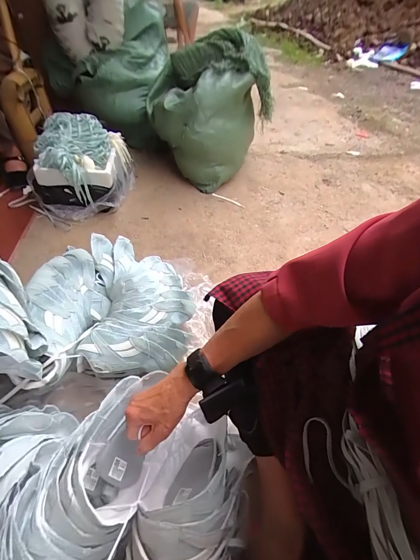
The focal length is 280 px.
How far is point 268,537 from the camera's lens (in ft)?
1.373

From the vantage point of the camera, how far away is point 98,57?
112.8 cm

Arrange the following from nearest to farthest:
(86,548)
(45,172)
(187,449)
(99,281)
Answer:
1. (86,548)
2. (187,449)
3. (99,281)
4. (45,172)

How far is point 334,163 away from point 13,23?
1.543 meters

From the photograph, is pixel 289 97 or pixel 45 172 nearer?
pixel 45 172

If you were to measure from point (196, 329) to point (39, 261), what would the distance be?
0.537 m

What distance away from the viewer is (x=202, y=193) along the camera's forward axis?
4.173 feet

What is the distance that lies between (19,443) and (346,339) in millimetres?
557

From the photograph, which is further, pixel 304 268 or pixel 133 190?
pixel 133 190

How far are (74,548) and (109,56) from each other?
143.8cm

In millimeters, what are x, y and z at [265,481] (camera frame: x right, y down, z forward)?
(86, 312, 442)

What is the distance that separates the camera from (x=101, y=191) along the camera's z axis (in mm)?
1030

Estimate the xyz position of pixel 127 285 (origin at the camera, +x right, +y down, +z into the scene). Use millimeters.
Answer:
(-198, 12, 682)

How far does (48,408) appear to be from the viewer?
569 millimetres

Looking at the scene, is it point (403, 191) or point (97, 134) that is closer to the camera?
point (97, 134)

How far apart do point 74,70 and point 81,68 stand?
0.046m

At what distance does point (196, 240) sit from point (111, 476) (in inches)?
30.40

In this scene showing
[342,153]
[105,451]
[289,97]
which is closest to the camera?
[105,451]

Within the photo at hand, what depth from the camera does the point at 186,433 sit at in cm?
52.7

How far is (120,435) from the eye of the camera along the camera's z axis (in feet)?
1.489

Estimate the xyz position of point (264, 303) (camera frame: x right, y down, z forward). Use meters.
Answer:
(0.070, 0.030, 0.369)

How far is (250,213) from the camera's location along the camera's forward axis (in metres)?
1.188

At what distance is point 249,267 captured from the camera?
38.41 inches
